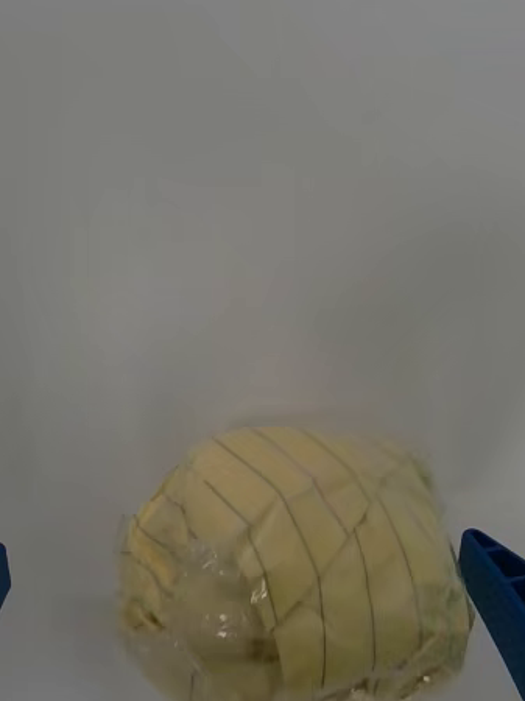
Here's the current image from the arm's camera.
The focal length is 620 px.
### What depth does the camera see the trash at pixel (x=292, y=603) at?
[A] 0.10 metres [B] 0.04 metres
[A] 0.10 metres

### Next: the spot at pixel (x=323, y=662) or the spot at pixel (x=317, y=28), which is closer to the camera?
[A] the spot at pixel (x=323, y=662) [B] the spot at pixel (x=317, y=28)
[A] the spot at pixel (x=323, y=662)

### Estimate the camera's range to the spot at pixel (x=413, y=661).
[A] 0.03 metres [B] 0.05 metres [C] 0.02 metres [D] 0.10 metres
[D] 0.10 metres

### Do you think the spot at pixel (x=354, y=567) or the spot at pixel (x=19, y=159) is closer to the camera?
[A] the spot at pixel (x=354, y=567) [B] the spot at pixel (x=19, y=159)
[A] the spot at pixel (x=354, y=567)

